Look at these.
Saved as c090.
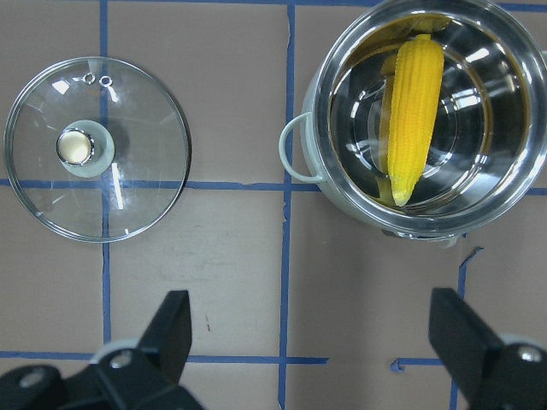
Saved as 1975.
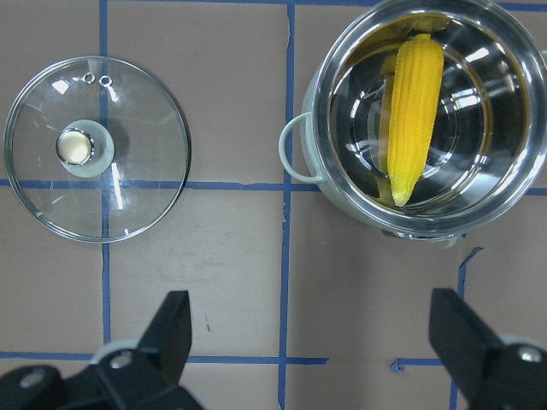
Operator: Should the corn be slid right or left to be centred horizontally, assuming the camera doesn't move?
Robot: left
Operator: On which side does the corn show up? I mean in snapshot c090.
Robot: right
